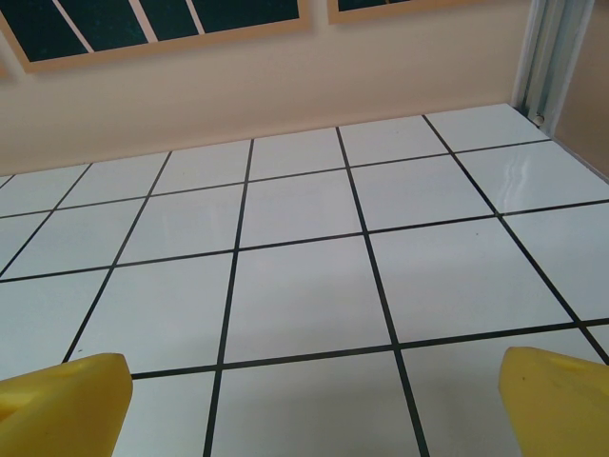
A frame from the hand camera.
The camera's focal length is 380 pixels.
The surface at x=383, y=180 vs the surface at x=533, y=212: is the first one farther from the camera?
yes
Please tell me the depth of the surface at x=161, y=247 as seen from the camera. (in centimeters) Use a full sentence.
The distance from the camera to the surface at x=161, y=247 is 30.5 cm.
The surface at x=533, y=212 and the surface at x=161, y=247: distance (centimeters)? Use a full sentence.
Measured in 3D, the distance from the surface at x=533, y=212 to the surface at x=161, y=247 is 29.0 cm.
Nearer to camera: the surface at x=596, y=162, or the surface at x=260, y=52? Use a full sentence.
Of the surface at x=596, y=162 and the surface at x=260, y=52, the shallower in depth is the surface at x=596, y=162.
Check whether the surface at x=138, y=240 lies at a greater depth than the surface at x=582, y=23.
no
I need the actual distance from the surface at x=582, y=23 to the surface at x=383, y=180, not the on-screen one. (in centimeters) Use a full sentence.
The surface at x=582, y=23 and the surface at x=383, y=180 are 26.0 cm apart.
